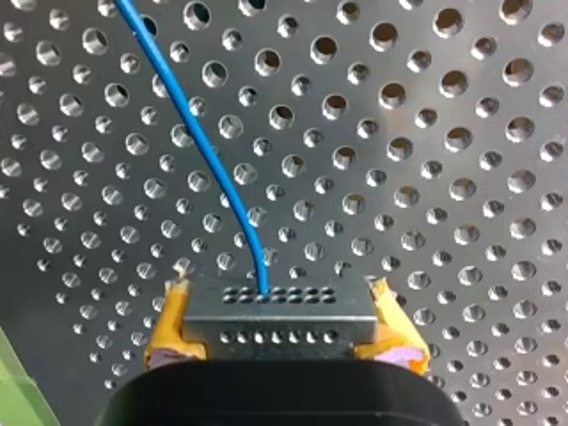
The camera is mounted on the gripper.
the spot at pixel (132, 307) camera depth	0.26 meters.
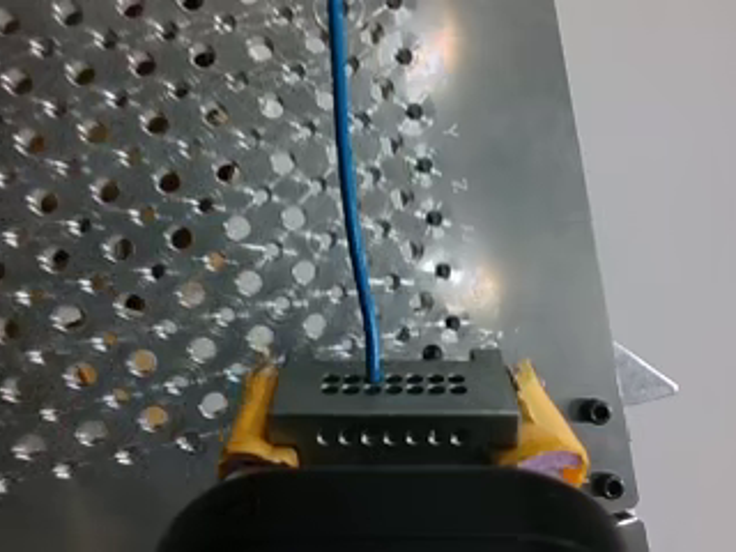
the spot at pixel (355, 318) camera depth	0.25 meters.
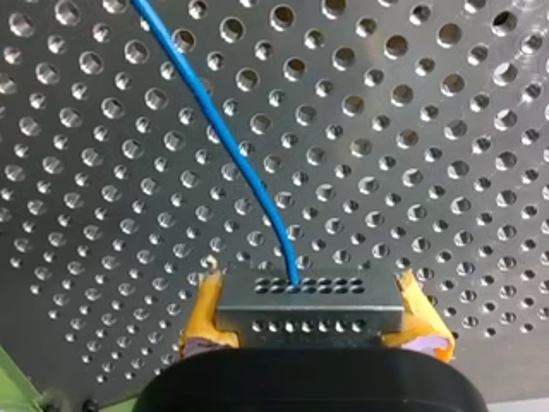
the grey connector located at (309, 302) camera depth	0.11 meters.
